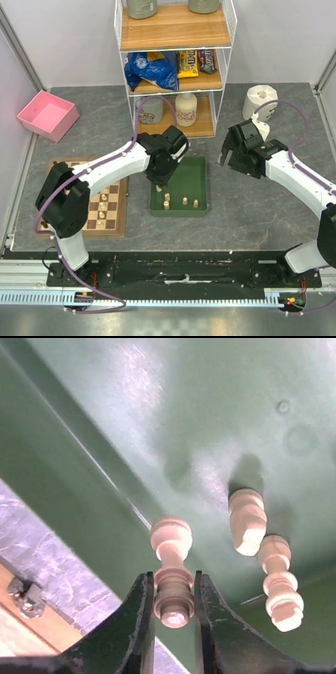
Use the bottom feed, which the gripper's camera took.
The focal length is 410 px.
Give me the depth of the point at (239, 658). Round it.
About 7cm
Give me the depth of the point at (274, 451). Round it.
About 19cm
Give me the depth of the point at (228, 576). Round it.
About 23cm
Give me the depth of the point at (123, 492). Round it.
About 21cm
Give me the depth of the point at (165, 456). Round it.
About 19cm
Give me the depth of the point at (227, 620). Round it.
About 9cm
